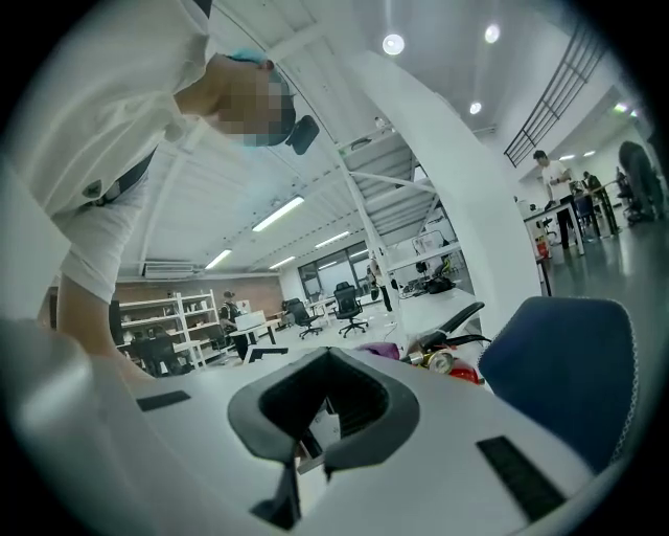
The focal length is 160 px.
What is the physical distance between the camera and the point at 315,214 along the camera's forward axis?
3628 mm

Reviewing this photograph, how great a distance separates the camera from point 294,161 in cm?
194.9

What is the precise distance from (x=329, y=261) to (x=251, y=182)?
339.0cm

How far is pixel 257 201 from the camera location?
8.253 feet

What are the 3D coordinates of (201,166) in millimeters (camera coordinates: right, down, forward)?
(-1599, -1284, 1413)

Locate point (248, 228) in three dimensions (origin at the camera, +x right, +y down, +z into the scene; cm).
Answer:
(-183.7, -93.7, 323.5)

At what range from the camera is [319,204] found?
10.793 ft

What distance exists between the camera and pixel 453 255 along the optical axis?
426.4 centimetres

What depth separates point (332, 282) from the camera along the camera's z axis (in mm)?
4983

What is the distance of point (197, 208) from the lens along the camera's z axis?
2038 millimetres

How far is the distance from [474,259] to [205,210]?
3350 millimetres

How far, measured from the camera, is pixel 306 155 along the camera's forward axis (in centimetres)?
190.4

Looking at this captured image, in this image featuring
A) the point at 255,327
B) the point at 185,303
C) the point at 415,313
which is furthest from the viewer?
the point at 185,303

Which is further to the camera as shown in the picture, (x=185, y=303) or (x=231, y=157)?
(x=185, y=303)

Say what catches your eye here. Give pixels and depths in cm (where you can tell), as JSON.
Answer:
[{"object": "mat", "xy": [564, 367]}, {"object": "extinguisher", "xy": [461, 373], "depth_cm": 15.3}]

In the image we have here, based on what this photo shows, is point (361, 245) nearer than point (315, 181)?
No

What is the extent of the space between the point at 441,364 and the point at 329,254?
4.965 m

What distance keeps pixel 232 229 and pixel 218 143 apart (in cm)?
208.9
